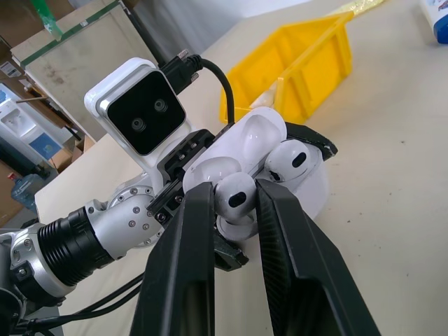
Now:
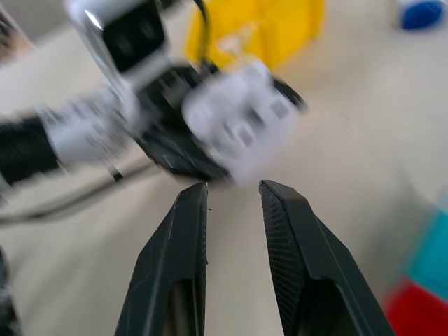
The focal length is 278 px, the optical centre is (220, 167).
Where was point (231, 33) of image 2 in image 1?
[261, 91]
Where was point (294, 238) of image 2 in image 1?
on the gripper
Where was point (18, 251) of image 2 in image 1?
out of view
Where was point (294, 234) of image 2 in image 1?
on the gripper
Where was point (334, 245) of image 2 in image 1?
on the gripper
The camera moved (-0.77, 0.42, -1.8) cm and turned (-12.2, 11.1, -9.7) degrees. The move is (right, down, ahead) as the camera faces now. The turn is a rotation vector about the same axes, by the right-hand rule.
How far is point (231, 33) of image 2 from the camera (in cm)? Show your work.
Same point in image 1: (261, 91)
Lens distortion: small
Without the rotation = (261, 91) rotated by (12.2, -11.1, 9.7) degrees = (226, 28)
Disparity in x = 226 - 231 = -5 px, too small to triangulate
Depth: about 42.6 cm
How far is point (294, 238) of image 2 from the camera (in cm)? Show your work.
Same point in image 1: it moves with the camera, so can't triangulate
Depth: about 6.5 cm
